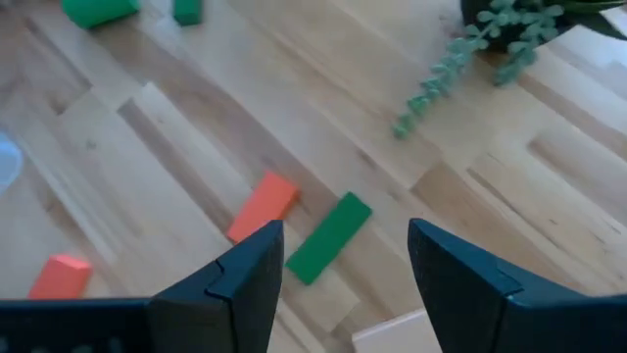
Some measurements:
If the green block located at x=316, y=253 stays put and the red-orange bar located at x=66, y=273 is nudged so they separate, which way is the red-orange bar located at x=66, y=273 nudged, right or left, as the camera sees it?
left
Is the list [the green block located at x=316, y=253, the red-orange bar located at x=66, y=273] already sorted by image x from largest to smallest, with x growing rightward?
yes
